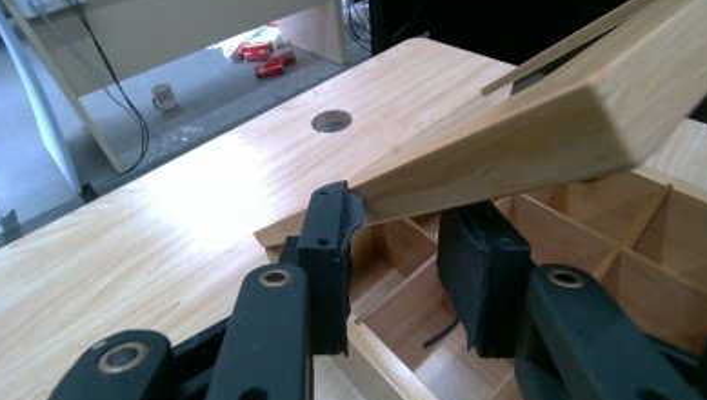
the point at column 669, row 377 depth value: 0.05m
the point at column 82, row 88 z distance from camera: 1.34m
distance from the point at column 680, row 213 to the point at column 37, row 53: 1.61m
Euclidean the point at column 264, row 150–the point at column 669, row 377: 0.44m
